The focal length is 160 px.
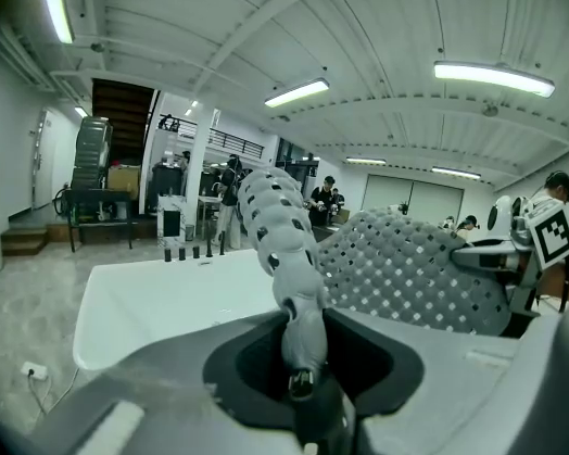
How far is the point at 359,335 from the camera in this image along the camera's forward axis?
70mm

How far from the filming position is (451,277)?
17.6 cm

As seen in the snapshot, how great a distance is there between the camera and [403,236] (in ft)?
0.841

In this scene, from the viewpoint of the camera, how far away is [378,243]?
0.290 meters

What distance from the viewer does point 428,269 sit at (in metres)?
0.205

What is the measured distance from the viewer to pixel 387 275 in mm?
257

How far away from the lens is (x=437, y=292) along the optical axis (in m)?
0.184

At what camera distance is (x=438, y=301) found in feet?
0.584

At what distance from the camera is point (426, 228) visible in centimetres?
23.1

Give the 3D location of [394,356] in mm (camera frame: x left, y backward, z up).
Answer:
(-51, -56, -63)
